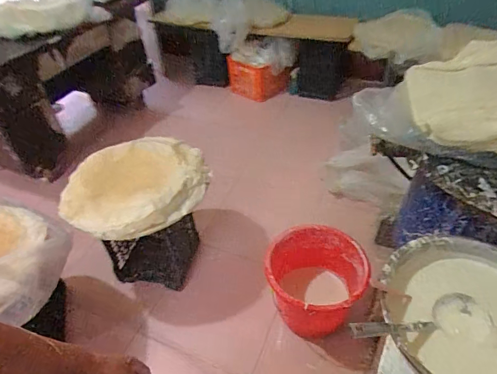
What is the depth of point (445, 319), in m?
0.73
